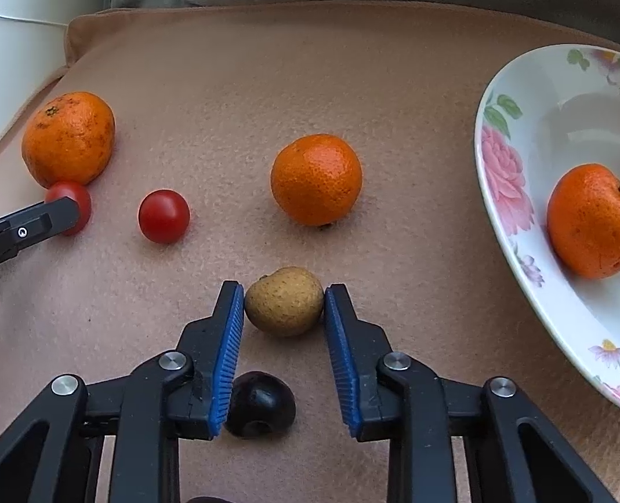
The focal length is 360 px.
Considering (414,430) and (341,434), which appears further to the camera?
(341,434)

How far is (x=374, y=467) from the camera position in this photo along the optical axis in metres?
0.101

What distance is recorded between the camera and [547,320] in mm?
81

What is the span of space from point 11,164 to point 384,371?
358 millimetres

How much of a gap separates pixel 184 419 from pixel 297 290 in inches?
2.38

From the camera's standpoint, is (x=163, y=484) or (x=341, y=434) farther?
(x=341, y=434)

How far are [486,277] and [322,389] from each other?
7.2 centimetres

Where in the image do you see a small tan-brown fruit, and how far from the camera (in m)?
(285, 302), 0.116 m

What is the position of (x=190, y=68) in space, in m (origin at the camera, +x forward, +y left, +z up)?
(0.230, 0.088, 0.136)

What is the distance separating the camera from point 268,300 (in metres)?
0.118

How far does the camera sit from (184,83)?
222 millimetres

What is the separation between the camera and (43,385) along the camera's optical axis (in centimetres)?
13.6

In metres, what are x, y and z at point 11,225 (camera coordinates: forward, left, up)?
(0.132, 0.147, 0.007)

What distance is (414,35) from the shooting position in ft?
0.619

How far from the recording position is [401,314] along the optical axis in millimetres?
125

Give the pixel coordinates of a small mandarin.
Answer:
[595, 220]

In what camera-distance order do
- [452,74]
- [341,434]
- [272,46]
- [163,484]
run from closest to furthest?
[163,484] < [341,434] < [452,74] < [272,46]

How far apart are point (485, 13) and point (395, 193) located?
0.145 m

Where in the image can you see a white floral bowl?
[539, 116]

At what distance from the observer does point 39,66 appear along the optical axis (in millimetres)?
279
